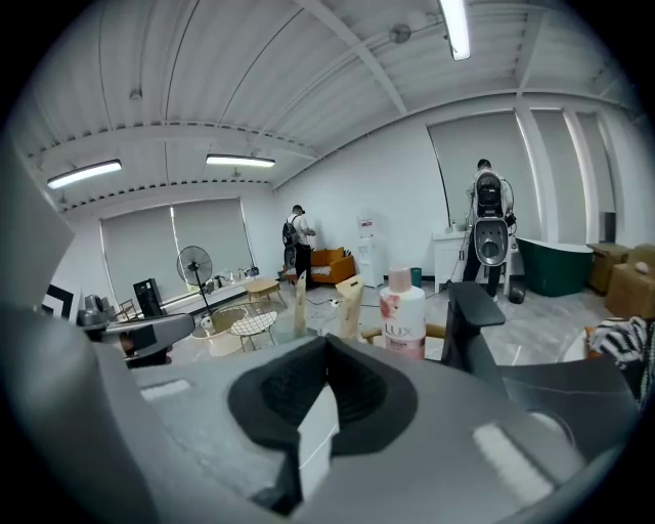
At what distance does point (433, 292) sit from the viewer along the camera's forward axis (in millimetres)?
1955

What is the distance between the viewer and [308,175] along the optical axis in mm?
3436

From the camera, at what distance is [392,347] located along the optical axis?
0.208m

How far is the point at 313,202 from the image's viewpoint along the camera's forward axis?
11.639 ft

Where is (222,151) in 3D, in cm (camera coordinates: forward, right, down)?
(208.8, -189.5, -197.8)

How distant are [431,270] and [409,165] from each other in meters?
1.779

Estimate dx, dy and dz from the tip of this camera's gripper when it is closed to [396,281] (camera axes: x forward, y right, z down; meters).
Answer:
(0.084, 0.096, -0.027)

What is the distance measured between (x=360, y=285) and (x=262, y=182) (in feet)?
16.133

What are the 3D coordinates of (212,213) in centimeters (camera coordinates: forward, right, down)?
(325.3, -292.0, -123.3)

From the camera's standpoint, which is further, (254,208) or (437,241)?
(254,208)

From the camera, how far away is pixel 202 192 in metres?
2.932

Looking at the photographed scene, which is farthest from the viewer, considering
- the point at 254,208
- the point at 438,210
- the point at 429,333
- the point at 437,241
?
the point at 254,208

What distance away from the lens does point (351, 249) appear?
321.2 centimetres

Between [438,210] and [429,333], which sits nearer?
[429,333]

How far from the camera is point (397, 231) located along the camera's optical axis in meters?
2.529

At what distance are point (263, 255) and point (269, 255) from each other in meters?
0.191

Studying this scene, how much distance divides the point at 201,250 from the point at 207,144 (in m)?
1.994

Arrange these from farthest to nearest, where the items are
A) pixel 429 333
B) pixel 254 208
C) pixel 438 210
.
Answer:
1. pixel 254 208
2. pixel 438 210
3. pixel 429 333

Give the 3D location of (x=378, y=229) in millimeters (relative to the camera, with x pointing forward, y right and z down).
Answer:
(2743, 919, -602)

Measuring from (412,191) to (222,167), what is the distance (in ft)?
12.230

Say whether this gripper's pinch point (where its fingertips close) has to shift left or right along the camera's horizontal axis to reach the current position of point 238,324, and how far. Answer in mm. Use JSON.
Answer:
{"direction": "left", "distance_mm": 749}

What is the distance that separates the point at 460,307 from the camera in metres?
0.136

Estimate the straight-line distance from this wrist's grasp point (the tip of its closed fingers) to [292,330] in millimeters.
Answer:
235

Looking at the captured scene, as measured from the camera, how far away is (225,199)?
3.461 m

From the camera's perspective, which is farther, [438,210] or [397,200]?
[397,200]

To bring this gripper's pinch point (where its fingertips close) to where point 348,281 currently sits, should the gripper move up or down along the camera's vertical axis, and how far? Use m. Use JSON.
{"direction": "up", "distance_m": 0.025}

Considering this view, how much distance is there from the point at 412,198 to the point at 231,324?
9.816ft
